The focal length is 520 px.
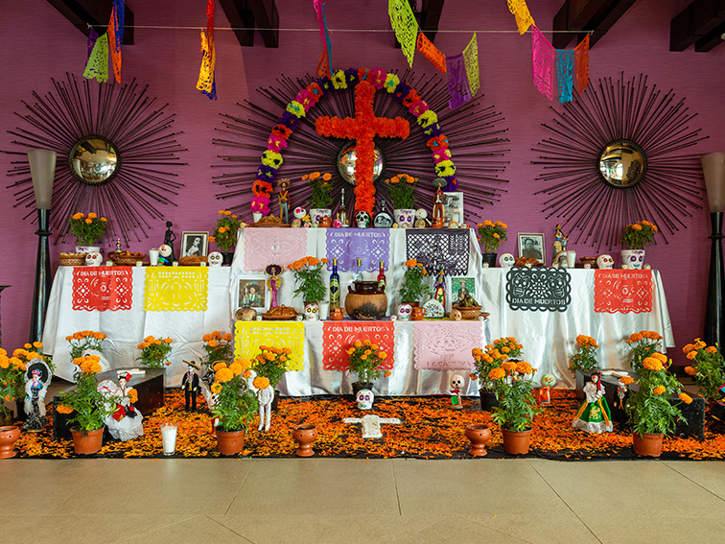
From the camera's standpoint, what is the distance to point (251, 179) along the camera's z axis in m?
5.33

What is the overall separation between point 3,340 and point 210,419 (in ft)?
9.98

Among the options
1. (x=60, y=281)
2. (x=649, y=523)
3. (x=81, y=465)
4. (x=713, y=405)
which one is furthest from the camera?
(x=60, y=281)

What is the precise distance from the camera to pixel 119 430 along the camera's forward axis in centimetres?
307

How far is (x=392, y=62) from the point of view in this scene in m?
5.40

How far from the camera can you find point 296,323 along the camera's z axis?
4.25m

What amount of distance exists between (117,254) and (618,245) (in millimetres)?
4976

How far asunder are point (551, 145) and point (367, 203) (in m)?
2.04

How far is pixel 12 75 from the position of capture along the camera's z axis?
5288 mm

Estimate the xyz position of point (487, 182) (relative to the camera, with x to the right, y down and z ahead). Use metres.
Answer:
(1.30, -0.93, 5.38)

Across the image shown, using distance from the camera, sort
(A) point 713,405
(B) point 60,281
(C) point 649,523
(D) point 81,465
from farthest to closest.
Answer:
(B) point 60,281 → (A) point 713,405 → (D) point 81,465 → (C) point 649,523

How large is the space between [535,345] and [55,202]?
4944 millimetres

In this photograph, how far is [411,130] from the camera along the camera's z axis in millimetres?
5374

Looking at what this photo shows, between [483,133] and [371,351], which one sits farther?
[483,133]

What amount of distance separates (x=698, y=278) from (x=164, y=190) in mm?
5575

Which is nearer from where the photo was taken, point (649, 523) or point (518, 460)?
point (649, 523)

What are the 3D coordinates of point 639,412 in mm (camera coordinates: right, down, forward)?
(1517, 768, 2839)

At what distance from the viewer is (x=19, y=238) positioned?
5.22 metres

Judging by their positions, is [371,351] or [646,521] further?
[371,351]

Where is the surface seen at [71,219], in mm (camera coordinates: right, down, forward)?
(-2896, -525, 5123)

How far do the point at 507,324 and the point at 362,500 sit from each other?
283cm

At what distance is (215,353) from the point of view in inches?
168

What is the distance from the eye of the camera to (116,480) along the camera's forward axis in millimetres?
2520
